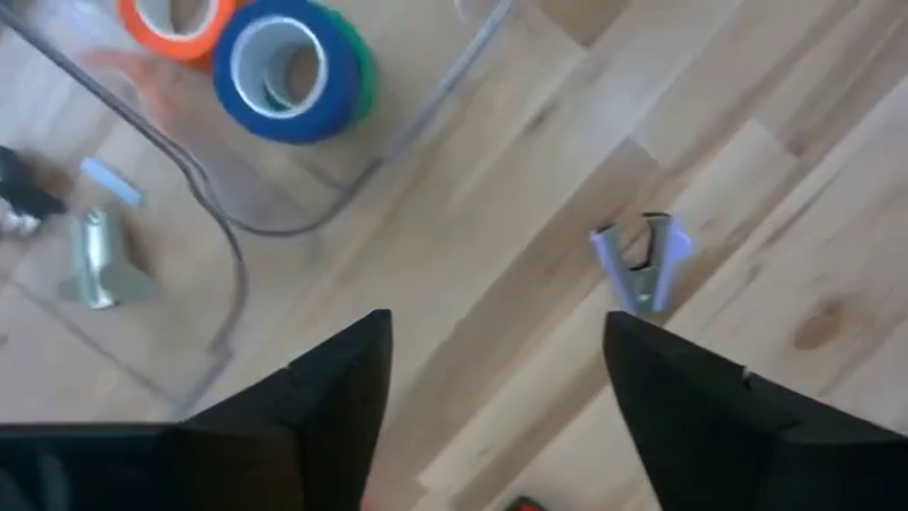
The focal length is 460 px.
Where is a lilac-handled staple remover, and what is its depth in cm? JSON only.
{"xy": [641, 281], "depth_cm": 24.3}
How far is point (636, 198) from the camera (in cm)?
25.0
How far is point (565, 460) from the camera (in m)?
0.270
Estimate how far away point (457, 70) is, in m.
0.247
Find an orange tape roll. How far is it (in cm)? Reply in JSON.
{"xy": [165, 37], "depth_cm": 22.4}
